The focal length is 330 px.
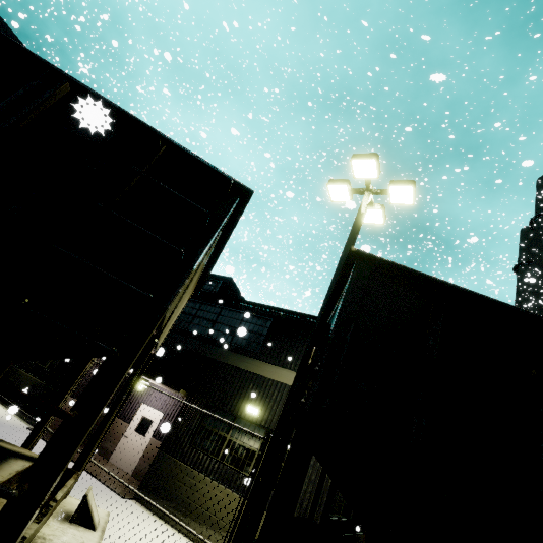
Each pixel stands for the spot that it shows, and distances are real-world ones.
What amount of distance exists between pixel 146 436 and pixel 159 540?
6200 mm

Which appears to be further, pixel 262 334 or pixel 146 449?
pixel 146 449

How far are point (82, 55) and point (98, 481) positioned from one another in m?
14.8

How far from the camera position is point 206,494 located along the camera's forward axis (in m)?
10.3

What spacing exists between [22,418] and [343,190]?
16522mm

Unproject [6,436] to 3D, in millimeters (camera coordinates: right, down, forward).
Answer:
(-8897, 5548, 11546)

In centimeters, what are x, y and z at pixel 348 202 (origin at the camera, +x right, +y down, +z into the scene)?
(86, -77, 359)

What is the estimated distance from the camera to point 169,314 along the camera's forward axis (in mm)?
2926

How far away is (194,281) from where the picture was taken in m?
3.79

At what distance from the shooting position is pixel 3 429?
12.2 meters

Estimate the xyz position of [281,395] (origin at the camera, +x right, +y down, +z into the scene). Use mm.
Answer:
(355, 4252, 11340)

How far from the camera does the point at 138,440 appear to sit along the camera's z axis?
14.5m

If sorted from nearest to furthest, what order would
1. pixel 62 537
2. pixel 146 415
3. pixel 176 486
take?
pixel 62 537
pixel 176 486
pixel 146 415

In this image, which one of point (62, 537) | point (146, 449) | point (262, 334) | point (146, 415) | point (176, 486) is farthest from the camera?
point (146, 415)

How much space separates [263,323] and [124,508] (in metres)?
7.20

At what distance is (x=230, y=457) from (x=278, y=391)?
2520 mm

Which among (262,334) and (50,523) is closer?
(50,523)

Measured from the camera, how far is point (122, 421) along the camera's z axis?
15352mm

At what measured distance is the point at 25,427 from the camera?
13.9 m

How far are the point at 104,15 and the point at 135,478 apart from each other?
1714 cm

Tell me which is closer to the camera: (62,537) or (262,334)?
(62,537)

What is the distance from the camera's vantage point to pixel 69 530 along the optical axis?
3162 mm

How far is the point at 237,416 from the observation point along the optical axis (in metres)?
11.6
